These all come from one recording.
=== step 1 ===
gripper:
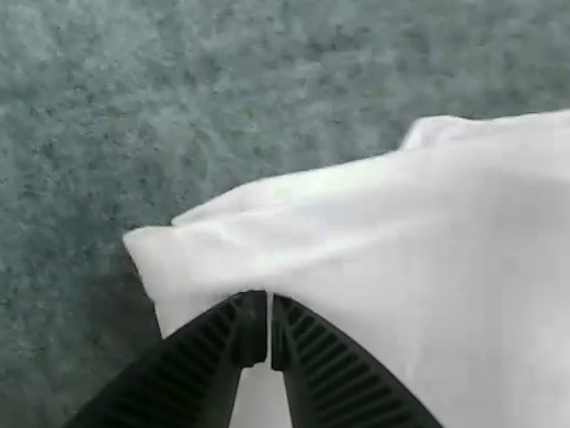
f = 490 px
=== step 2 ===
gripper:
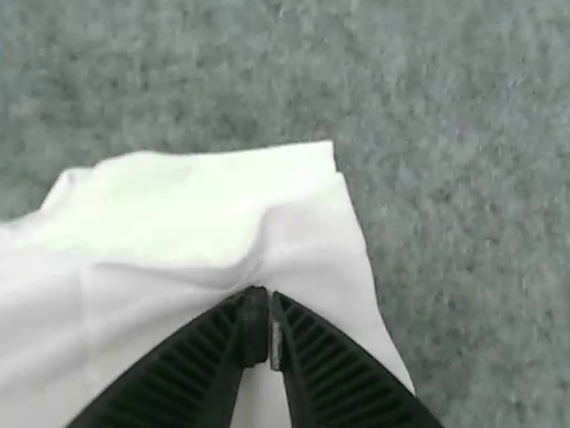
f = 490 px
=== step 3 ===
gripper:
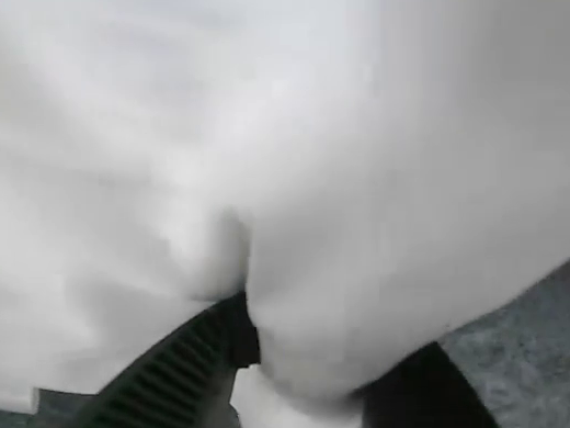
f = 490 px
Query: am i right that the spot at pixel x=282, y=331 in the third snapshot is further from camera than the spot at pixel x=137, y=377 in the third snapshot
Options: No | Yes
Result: Yes
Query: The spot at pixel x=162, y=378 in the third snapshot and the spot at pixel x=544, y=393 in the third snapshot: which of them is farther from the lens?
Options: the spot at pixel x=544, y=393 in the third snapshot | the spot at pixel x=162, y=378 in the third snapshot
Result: the spot at pixel x=544, y=393 in the third snapshot
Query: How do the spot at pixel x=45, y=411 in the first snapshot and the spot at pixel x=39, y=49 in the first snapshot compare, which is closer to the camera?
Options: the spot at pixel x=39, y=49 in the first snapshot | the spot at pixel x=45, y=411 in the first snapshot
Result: the spot at pixel x=39, y=49 in the first snapshot
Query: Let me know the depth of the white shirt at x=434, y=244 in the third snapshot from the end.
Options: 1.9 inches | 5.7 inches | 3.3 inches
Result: 5.7 inches
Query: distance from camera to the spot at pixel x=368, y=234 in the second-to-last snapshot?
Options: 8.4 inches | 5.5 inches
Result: 5.5 inches
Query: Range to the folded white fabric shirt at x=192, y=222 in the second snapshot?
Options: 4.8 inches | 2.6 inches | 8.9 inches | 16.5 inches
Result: 4.8 inches
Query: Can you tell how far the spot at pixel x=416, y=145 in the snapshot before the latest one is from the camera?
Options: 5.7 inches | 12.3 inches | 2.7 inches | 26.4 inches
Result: 5.7 inches
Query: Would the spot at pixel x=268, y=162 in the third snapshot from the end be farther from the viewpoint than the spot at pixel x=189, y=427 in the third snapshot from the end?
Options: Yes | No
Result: Yes
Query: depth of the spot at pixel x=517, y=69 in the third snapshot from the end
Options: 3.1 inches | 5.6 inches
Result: 5.6 inches
